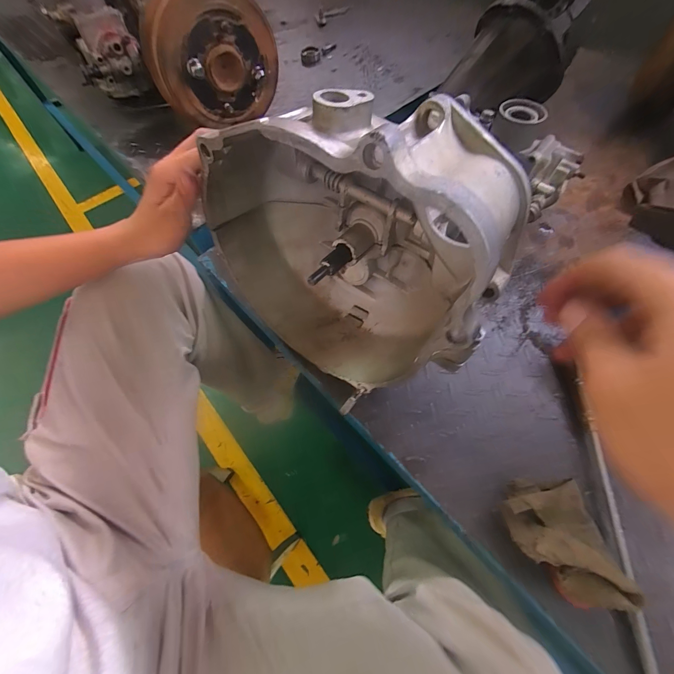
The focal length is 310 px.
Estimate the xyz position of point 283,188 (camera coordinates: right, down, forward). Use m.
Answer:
(-0.062, -0.171, 0.353)

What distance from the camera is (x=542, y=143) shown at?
0.447 metres

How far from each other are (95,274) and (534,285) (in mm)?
589

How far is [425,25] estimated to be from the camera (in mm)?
969

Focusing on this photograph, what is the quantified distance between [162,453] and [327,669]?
30.4cm

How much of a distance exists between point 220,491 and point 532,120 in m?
0.814

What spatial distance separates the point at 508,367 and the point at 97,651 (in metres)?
0.492

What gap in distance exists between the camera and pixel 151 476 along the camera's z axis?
0.404 meters

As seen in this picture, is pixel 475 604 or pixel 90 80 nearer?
pixel 475 604

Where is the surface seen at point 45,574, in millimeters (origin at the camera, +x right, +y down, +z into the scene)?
(-235, 191, 246)

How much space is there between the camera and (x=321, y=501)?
37.16 inches

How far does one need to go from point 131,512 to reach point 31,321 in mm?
470

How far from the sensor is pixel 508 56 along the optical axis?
0.532 m

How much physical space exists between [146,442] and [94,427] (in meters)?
0.063

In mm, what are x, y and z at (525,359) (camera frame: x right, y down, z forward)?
(251, 30, 407)

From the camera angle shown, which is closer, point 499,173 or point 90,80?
point 499,173

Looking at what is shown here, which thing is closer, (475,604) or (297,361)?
(475,604)

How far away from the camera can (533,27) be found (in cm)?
50.2

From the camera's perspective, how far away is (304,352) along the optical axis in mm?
403

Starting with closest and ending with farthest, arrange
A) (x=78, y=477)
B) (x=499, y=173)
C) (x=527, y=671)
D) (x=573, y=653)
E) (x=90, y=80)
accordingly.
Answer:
(x=499, y=173) → (x=527, y=671) → (x=573, y=653) → (x=78, y=477) → (x=90, y=80)

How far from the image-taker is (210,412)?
104.7cm

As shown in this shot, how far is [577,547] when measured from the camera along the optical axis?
291 mm

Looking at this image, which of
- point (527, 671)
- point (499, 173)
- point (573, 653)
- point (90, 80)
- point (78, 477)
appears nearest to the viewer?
point (499, 173)
